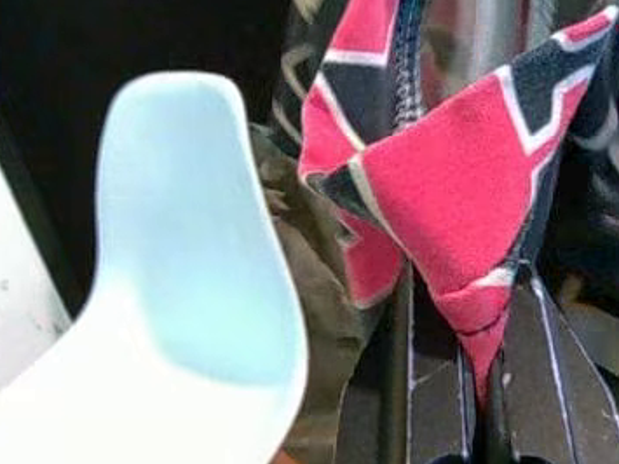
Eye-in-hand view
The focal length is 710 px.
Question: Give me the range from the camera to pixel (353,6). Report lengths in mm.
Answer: 97 millimetres.

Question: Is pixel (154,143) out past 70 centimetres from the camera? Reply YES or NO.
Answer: YES.

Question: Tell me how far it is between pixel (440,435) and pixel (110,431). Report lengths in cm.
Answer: Just about 90.0 centimetres.

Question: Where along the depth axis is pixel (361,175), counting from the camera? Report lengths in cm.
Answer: That's 7.8 centimetres.

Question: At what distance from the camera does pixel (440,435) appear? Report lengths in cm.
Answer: 7.0 centimetres or so.

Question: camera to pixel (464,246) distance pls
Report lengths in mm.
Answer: That's 76 millimetres.

